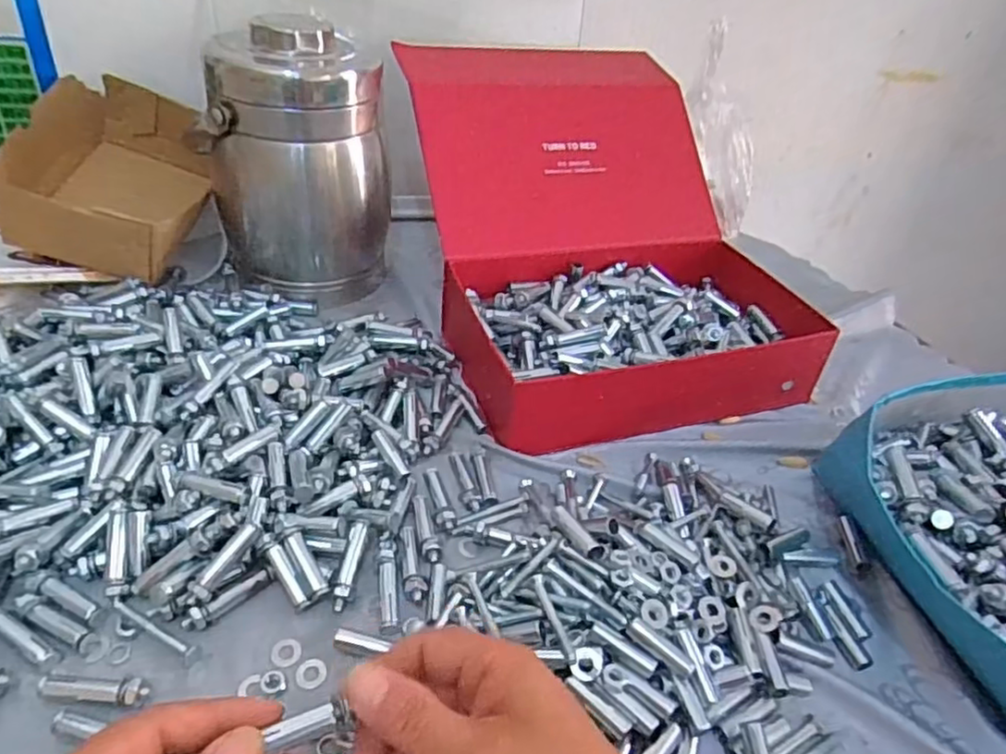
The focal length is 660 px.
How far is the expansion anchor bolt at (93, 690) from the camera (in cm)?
34.1
